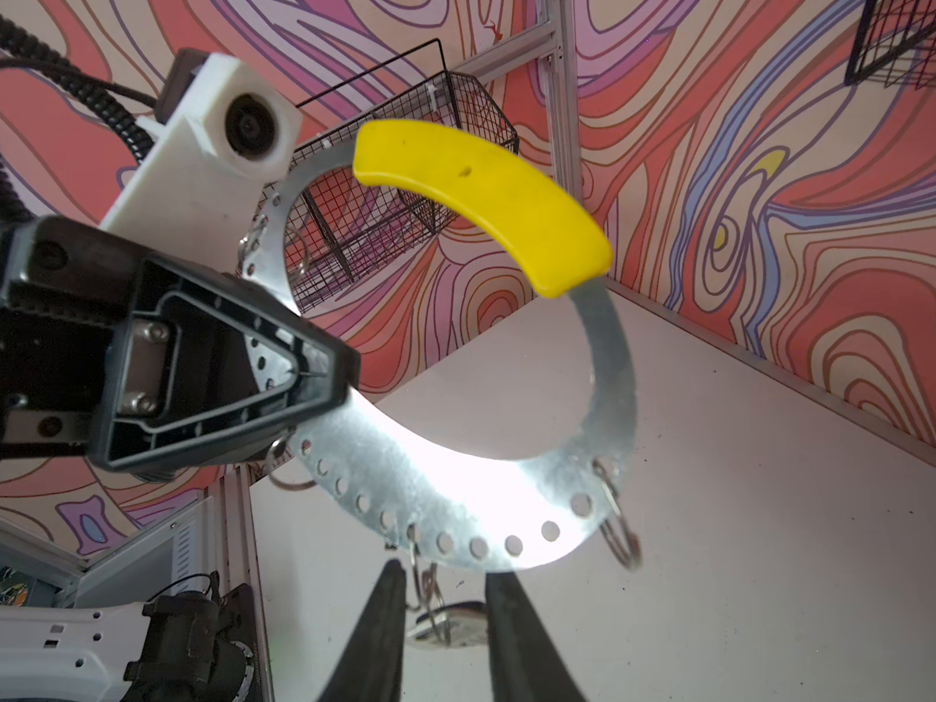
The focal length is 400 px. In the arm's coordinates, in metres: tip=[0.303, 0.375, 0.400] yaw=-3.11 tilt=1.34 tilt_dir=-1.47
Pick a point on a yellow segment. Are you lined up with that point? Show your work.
Yellow segment: at (417, 156)
Going straight down, the gripper lands at: (435, 580)
Gap right in the picture ≈ 0.014 m, ignoring height (the point only appears left of the landing spot because of the viewpoint)
Gap up in the picture ≈ 0.073 m
Picture right, in the arm's axes = (cos(yaw), sin(yaw)) = (cos(-3.11), sin(-3.11)) = (-1.000, -0.032)
Picture up, in the arm's axes = (-sin(yaw), cos(yaw)) = (0.032, -1.000)
Move = gap right × picture right + gap up × picture up = 0.014 × (-1.000, -0.032) + 0.073 × (0.032, -1.000) = (-0.012, -0.073) m
Goal = tip + move = (0.303, 0.375) + (-0.012, -0.073) = (0.291, 0.302) m
Length of the move = √((-0.012)² + (-0.073)²) = 0.074 m
Lined up (within 0.02 m)? 0.074 ≥ 0.02, so no
